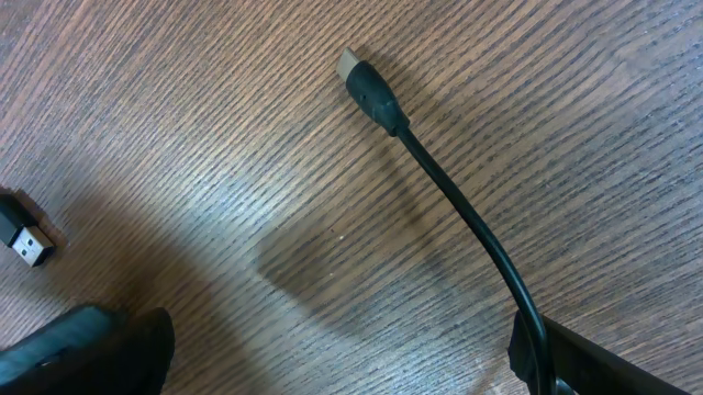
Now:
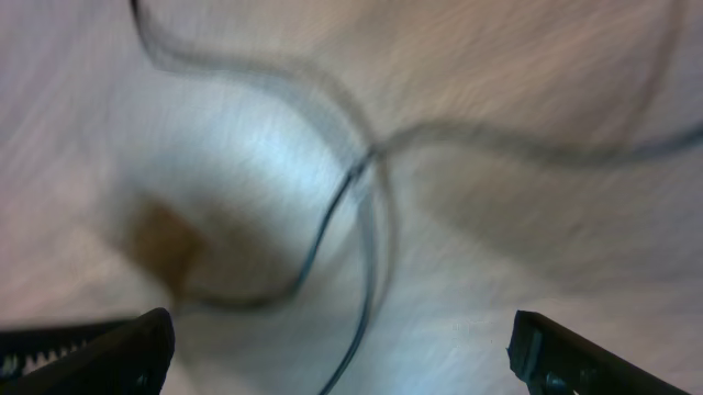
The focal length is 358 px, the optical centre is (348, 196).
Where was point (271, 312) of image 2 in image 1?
out of view
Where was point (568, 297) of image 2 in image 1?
out of view
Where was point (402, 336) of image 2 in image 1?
out of view
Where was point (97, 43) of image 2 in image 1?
out of view
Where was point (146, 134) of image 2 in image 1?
out of view
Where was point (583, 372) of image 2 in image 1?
on the gripper
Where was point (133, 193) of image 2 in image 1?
out of view
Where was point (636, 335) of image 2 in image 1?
out of view
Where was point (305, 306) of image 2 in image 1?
out of view
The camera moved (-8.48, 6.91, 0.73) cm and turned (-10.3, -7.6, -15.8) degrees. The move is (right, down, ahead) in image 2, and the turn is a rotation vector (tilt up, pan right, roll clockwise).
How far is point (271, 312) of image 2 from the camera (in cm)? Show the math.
Match in image 1: out of view, so can't triangulate
Estimated depth ≈ 20.9 cm
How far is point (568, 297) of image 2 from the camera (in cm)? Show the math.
Match in image 1: out of view, so can't triangulate
Estimated depth ≈ 13.9 cm
